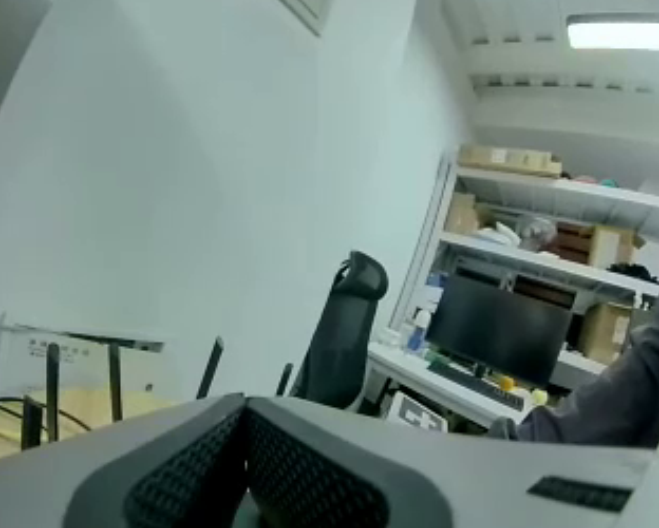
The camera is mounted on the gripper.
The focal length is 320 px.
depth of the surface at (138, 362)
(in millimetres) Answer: Close to 530 mm.
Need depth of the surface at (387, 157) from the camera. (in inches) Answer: The camera is 57.8 in from the surface at (387, 157).
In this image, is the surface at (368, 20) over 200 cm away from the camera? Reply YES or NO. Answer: NO
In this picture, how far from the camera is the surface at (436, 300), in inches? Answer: Approximately 73.1 in.
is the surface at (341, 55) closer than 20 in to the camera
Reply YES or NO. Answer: NO
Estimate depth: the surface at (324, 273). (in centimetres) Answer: Roughly 96.3 cm from the viewpoint.
